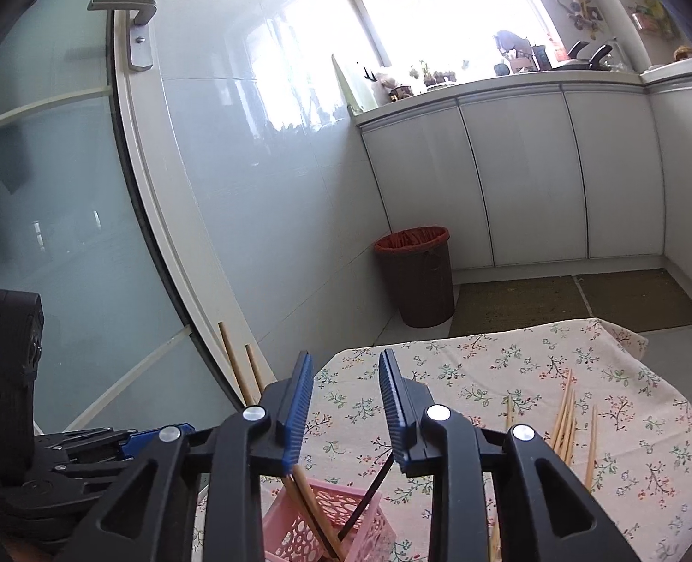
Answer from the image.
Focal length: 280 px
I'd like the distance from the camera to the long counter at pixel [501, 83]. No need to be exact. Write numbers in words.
Sixty-eight centimetres.
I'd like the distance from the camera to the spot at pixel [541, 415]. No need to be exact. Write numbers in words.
Twenty-four centimetres.
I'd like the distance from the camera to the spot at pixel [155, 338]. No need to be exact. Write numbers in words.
Twenty-nine centimetres.
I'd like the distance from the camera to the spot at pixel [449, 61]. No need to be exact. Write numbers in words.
One hundred fifteen centimetres.
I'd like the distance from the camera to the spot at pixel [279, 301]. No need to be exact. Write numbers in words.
Sixty-three centimetres.
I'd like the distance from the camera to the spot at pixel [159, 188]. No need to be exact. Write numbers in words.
Twenty-nine centimetres.
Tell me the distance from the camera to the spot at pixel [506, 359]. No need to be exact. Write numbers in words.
Thirty-four centimetres.
